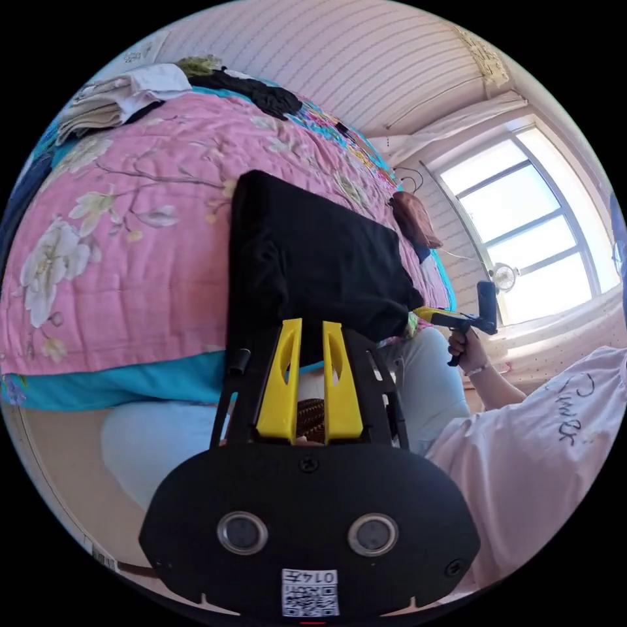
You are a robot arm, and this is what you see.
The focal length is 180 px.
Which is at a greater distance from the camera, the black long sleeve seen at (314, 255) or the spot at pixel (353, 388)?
Farther: the black long sleeve seen at (314, 255)

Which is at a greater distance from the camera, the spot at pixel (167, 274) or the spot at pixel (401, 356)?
Farther: the spot at pixel (401, 356)

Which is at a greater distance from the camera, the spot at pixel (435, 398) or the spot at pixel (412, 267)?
Farther: the spot at pixel (412, 267)

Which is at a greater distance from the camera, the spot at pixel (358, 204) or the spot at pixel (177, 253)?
Farther: the spot at pixel (358, 204)

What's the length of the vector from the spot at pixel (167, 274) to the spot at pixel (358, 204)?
Somewhere around 56.8 cm.

